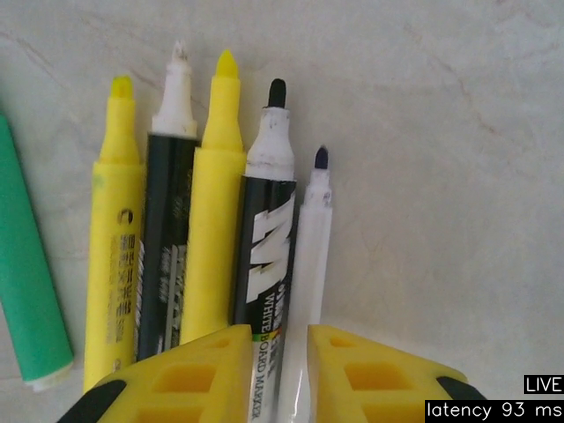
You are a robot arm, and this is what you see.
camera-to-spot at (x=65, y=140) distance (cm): 12.1
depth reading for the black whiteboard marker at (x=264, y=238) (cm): 9.2
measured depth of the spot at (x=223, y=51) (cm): 10.2
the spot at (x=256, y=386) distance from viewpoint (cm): 9.8
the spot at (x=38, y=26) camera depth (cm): 11.8
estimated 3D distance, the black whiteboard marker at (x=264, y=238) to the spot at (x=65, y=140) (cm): 8.3
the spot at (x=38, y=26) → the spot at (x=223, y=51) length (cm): 7.0
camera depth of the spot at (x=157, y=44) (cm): 10.7
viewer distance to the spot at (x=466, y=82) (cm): 8.7
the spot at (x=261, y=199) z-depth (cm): 9.0
